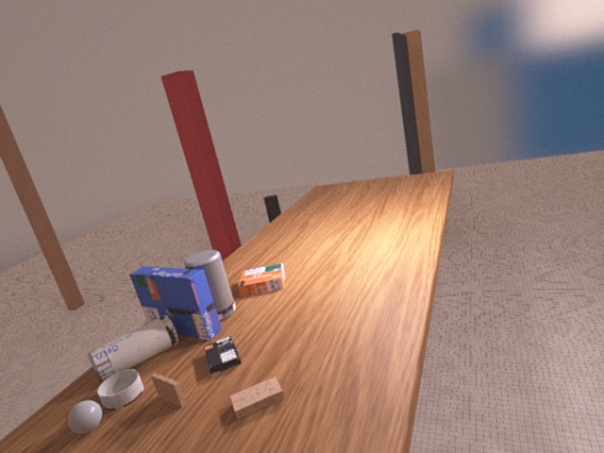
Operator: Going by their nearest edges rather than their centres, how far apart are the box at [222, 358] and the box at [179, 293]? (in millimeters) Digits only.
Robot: 35
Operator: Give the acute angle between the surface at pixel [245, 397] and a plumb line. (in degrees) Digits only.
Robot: 90
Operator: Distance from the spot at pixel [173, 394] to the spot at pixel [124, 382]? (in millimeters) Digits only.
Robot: 124
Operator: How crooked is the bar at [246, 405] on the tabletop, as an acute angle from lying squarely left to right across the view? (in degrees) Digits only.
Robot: 21
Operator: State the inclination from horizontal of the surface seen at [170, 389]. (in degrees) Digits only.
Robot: 89
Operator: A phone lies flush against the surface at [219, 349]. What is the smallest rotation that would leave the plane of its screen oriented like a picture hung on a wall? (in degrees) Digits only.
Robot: 90
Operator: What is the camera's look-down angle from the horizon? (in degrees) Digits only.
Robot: 18
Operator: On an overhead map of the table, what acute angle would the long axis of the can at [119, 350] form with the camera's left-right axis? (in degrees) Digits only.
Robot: 37
